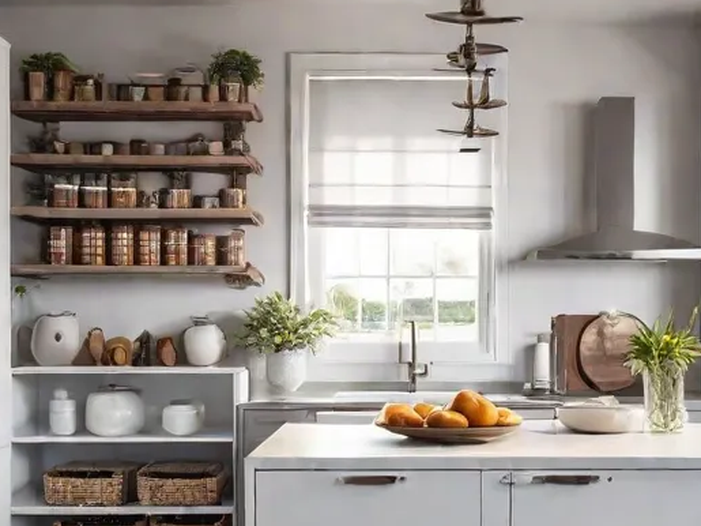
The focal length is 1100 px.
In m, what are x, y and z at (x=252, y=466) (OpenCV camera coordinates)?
(-0.26, 0.55, 3.02)

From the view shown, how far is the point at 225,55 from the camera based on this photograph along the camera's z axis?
508 centimetres

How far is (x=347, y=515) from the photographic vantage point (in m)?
3.03

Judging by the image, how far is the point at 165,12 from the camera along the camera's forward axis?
5.44m

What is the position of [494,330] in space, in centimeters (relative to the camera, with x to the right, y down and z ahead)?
(70, 33, 535)

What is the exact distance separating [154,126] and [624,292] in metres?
2.40

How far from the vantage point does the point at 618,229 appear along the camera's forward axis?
509cm

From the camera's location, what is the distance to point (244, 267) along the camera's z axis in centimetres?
513

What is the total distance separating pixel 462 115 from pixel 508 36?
46 centimetres

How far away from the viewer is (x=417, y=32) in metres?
5.36

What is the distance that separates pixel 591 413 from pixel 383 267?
219cm

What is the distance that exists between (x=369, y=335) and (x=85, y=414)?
137 cm

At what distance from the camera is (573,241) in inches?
199

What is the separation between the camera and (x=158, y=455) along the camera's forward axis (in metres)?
5.32

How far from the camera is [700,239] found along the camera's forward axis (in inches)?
211

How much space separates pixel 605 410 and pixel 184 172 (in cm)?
265

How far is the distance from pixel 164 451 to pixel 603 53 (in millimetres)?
2879

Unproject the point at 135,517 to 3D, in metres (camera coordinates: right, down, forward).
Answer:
(-0.95, 1.13, 5.01)
